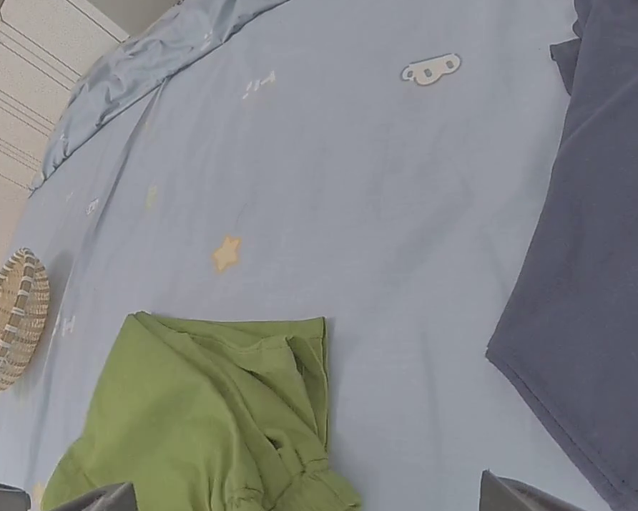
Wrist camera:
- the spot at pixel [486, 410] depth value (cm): 16.6
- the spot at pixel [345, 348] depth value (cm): 22.4
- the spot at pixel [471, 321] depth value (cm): 19.1
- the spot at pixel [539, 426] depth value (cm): 14.9
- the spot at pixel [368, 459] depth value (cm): 18.4
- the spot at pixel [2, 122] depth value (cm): 149.4
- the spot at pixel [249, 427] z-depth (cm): 20.2
